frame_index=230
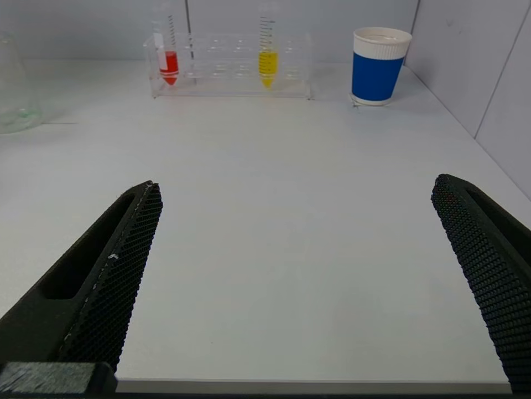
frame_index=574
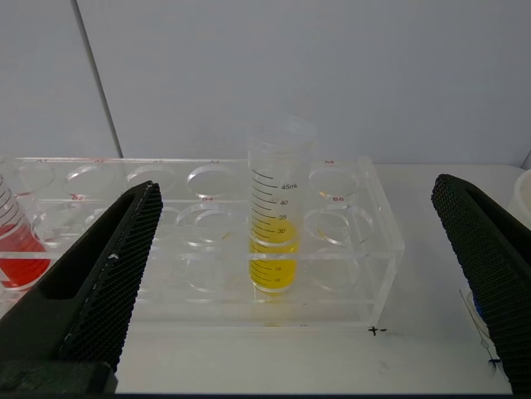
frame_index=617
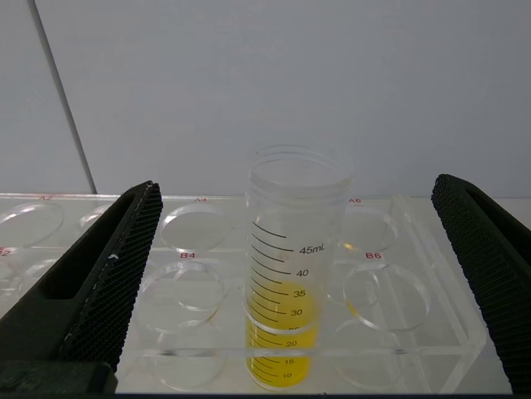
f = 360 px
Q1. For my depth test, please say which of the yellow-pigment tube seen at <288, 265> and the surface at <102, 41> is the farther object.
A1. The surface at <102, 41>

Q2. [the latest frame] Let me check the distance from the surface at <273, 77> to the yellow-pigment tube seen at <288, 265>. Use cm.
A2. 16.9 cm

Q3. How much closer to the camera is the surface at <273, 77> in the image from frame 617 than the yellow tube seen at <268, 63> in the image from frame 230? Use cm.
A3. 27.4 cm

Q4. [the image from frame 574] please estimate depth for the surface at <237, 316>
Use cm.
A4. 22.5 cm

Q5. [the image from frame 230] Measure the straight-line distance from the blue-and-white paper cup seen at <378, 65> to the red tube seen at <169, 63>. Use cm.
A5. 29.1 cm

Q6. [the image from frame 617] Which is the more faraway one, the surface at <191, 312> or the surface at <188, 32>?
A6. The surface at <188, 32>

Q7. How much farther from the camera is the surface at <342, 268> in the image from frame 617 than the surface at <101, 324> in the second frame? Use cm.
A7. 14.8 cm

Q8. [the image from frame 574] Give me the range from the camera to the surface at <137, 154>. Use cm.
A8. 34.8 cm

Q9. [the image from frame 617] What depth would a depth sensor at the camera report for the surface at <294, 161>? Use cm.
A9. 27.8 cm

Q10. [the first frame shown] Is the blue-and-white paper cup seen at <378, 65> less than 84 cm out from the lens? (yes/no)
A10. Yes

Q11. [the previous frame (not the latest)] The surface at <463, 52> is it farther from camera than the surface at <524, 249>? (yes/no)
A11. Yes

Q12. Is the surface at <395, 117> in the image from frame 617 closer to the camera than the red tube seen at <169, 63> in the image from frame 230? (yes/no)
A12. Yes

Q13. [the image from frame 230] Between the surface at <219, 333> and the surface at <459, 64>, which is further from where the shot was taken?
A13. The surface at <459, 64>

